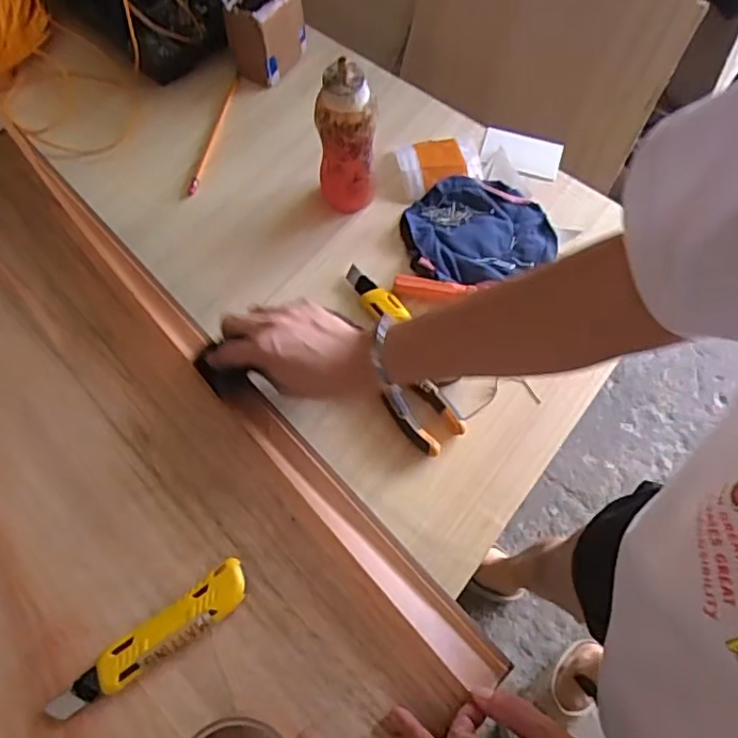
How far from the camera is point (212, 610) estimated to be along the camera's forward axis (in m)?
0.480

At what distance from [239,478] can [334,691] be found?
0.184 m

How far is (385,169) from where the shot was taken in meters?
0.734

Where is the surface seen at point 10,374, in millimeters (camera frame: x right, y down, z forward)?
(-328, 5, 568)

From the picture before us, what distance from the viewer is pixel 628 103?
4.186 ft

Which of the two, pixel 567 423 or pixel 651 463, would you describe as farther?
pixel 651 463

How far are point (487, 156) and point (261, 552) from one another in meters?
0.504

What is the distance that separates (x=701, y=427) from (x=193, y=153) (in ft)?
4.100

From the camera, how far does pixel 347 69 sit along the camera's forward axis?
549 mm

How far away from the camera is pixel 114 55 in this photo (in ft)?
2.495

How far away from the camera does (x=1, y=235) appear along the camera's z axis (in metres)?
0.621

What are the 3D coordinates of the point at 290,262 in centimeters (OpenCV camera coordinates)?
(-8.5, -11.6, 67.6)

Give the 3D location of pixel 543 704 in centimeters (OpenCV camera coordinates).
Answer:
(32.0, 61.6, 113.9)

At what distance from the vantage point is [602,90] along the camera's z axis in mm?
1261

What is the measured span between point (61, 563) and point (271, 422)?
205 millimetres

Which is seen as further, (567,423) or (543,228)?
(543,228)

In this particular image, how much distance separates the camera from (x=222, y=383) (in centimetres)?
55.2

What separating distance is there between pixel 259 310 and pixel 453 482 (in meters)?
0.240

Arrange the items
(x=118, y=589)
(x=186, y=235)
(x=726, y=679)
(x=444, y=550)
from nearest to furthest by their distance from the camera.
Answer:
(x=726, y=679)
(x=118, y=589)
(x=444, y=550)
(x=186, y=235)

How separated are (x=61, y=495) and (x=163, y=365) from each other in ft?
0.460

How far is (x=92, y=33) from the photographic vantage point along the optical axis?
30.19 inches

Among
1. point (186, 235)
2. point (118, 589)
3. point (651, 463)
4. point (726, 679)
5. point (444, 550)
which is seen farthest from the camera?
point (651, 463)
